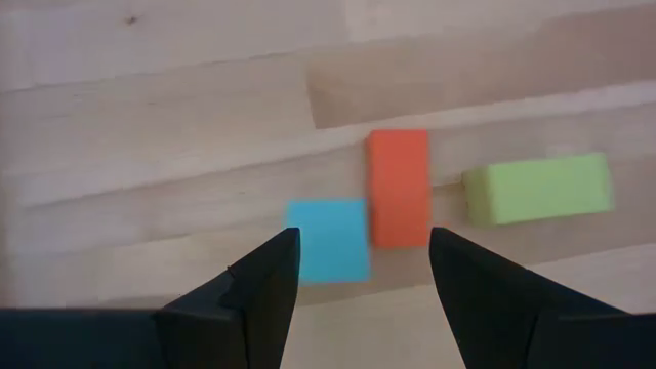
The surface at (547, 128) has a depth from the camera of 19.6 cm.
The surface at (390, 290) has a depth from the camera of 17.9 cm.
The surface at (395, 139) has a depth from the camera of 17.1 cm.
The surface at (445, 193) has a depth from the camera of 18.7 cm.
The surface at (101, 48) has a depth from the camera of 17.6 cm.
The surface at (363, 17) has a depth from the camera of 19.1 cm.
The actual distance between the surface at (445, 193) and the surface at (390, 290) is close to 6.2 cm.
